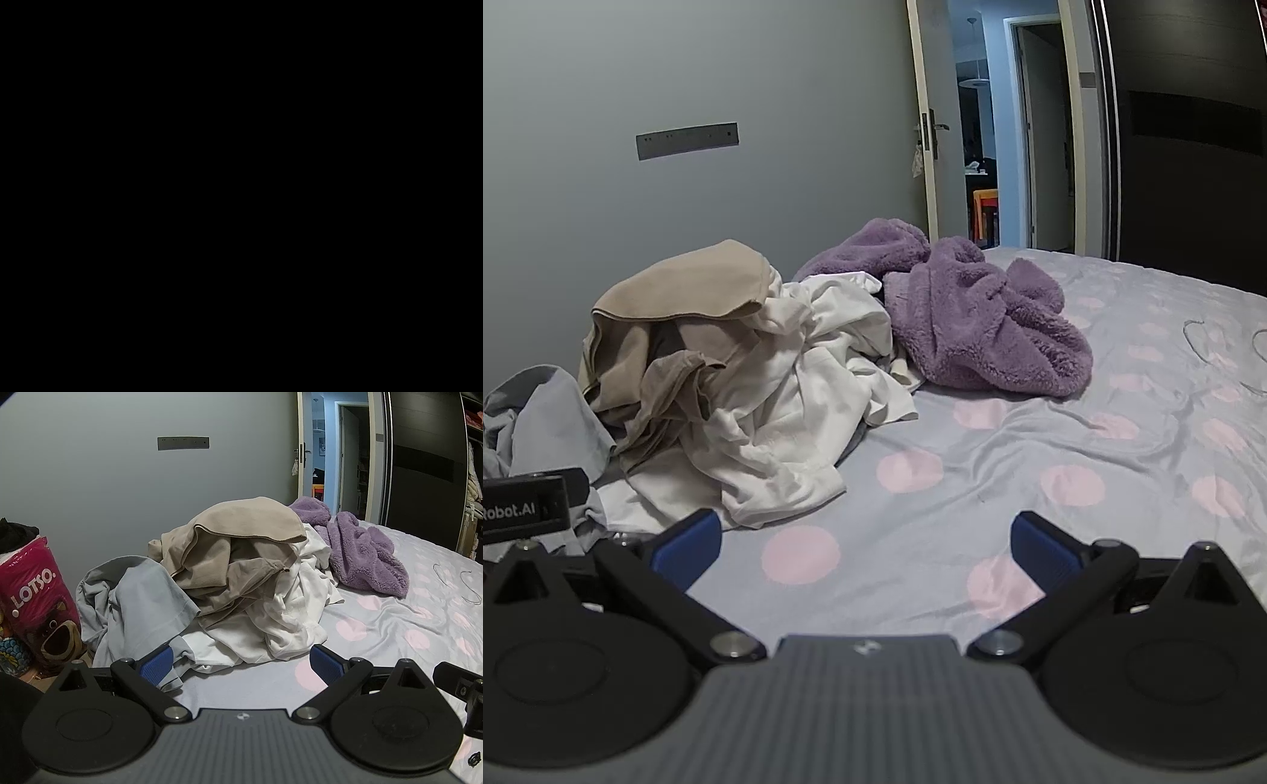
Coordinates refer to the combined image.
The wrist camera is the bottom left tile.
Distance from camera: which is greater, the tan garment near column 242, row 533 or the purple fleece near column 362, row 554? The purple fleece.
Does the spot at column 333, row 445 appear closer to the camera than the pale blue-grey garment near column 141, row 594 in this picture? No.
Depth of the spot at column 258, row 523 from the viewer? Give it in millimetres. Around 362 mm.
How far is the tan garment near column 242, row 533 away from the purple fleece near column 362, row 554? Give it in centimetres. Around 39.9 cm.
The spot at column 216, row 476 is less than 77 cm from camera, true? No.
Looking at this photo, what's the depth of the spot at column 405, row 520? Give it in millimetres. Around 1843 mm.
